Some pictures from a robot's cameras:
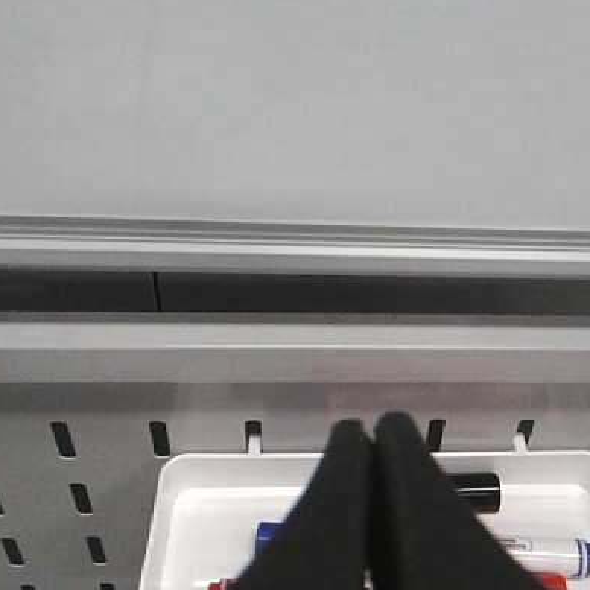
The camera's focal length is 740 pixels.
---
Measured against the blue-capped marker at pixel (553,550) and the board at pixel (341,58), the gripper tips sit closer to the board.
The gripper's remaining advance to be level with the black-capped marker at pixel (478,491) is 17.6 centimetres.
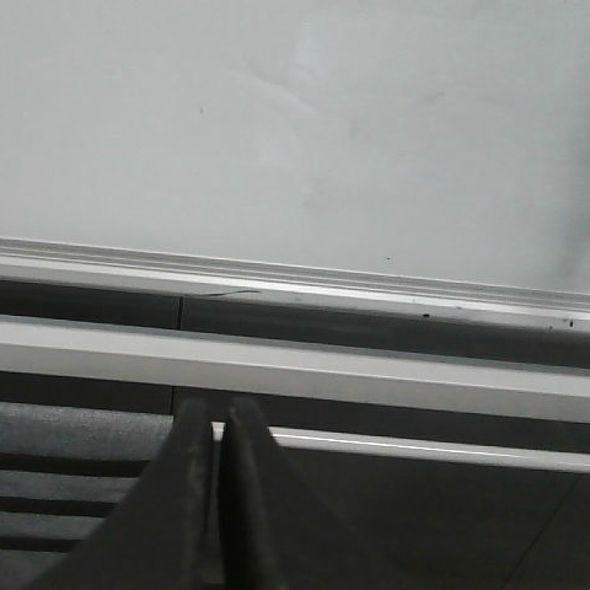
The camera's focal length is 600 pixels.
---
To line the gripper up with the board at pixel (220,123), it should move 0.2 centimetres to the right and 4.4 centimetres up.
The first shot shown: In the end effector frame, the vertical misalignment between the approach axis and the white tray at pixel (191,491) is 13.3 centimetres down.
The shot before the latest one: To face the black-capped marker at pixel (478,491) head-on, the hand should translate 4.6 centimetres to the right and 13.7 centimetres down.
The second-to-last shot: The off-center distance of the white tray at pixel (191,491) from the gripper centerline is 8.0 centimetres to the left.
